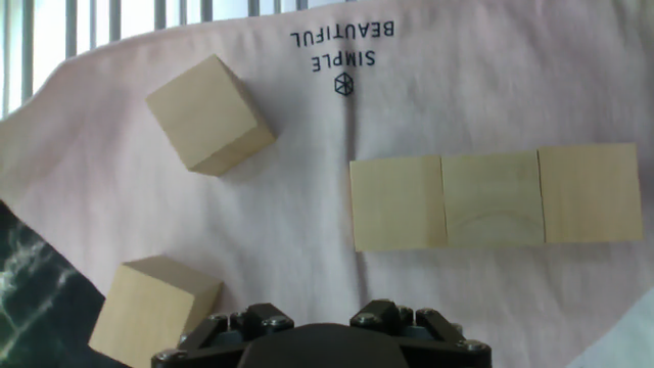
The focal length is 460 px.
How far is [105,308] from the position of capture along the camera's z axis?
31.3 centimetres

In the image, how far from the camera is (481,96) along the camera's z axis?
355 mm

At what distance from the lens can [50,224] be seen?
1.260 ft

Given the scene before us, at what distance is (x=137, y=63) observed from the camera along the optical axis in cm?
37.4

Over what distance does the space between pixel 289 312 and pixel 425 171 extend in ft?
0.505

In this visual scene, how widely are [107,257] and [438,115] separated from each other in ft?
0.947

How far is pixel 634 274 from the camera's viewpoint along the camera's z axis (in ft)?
1.100

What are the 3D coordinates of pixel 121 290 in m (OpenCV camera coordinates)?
(-0.141, 0.075, 0.313)

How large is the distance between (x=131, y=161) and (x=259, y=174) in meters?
0.107

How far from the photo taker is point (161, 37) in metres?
0.369

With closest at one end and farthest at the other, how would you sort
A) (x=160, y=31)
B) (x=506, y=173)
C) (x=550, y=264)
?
1. (x=506, y=173)
2. (x=550, y=264)
3. (x=160, y=31)

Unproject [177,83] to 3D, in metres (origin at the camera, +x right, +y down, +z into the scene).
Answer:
(-0.105, -0.066, 0.319)

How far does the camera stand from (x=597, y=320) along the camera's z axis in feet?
1.100

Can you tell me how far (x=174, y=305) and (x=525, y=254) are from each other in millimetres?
253

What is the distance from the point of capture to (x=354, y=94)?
1.195 ft

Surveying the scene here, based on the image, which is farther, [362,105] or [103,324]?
[362,105]

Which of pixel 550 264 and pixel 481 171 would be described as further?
pixel 550 264

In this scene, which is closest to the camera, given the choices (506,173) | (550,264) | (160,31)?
(506,173)

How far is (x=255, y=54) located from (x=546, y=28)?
0.740ft

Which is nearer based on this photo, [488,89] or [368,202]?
[368,202]

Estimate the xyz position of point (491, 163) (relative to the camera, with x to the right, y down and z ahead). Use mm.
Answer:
(102, -11, 294)

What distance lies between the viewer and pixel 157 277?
31.6 cm
